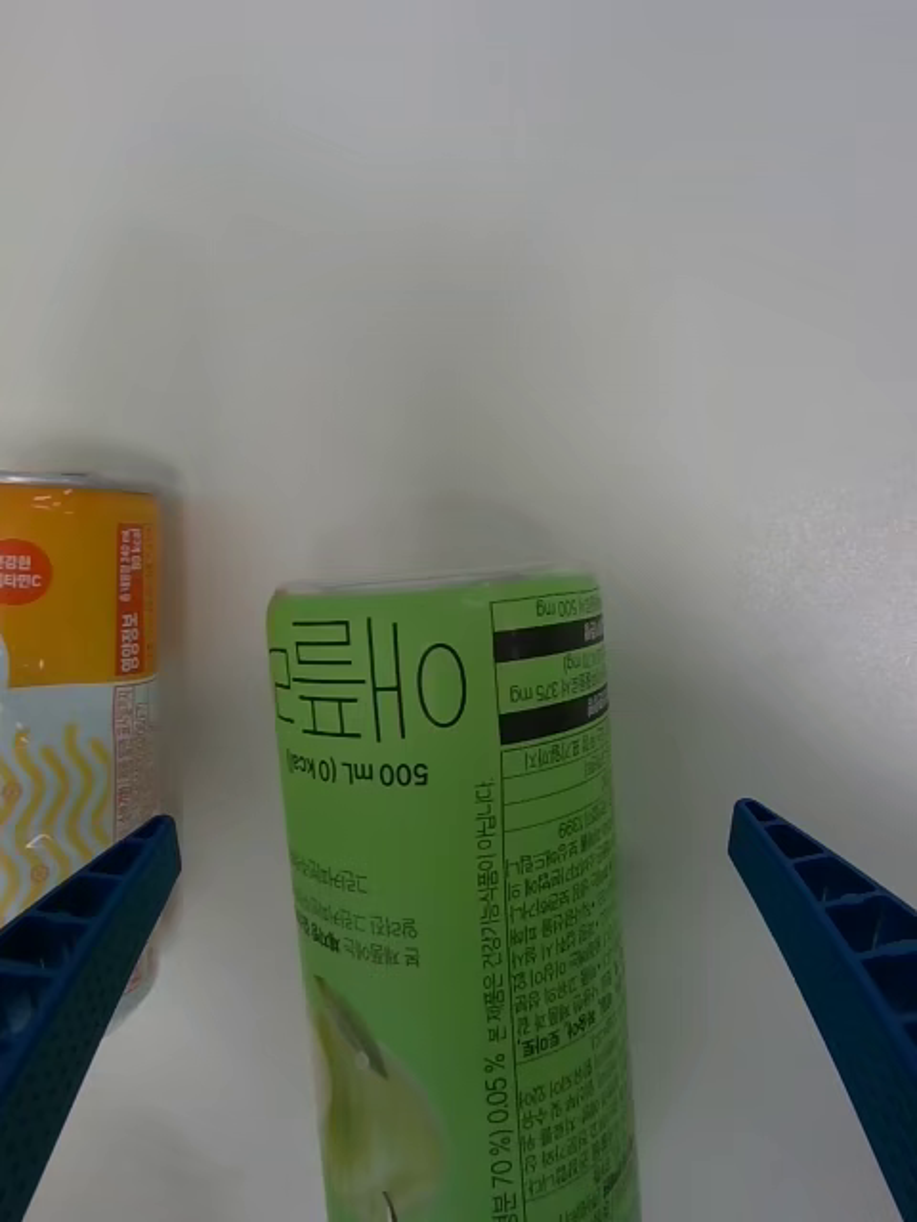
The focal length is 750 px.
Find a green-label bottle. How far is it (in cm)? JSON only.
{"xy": [459, 898], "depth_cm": 11.9}
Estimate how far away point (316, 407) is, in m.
0.185
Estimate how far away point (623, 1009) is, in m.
0.142
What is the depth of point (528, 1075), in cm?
12.2
